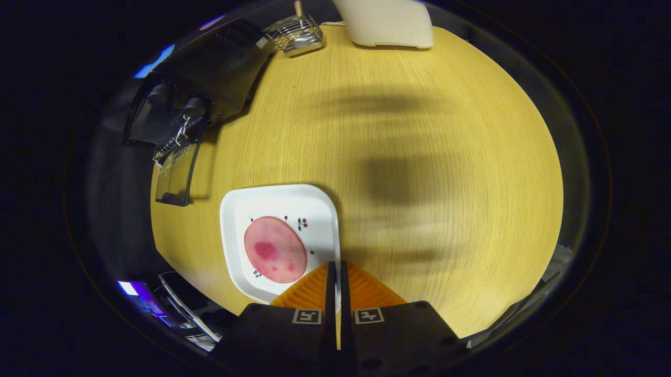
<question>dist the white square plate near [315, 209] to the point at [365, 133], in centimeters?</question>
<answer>My estimate is 9 cm.</answer>
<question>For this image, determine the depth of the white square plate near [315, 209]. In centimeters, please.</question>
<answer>About 15 cm.</answer>
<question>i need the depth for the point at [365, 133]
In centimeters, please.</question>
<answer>Close to 14 cm.</answer>
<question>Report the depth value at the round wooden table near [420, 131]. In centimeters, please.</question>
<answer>The round wooden table near [420, 131] sits about 12 cm away.</answer>
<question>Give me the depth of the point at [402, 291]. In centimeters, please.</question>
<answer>The point at [402, 291] sits about 13 cm away.</answer>
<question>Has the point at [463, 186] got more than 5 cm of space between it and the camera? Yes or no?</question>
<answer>yes</answer>
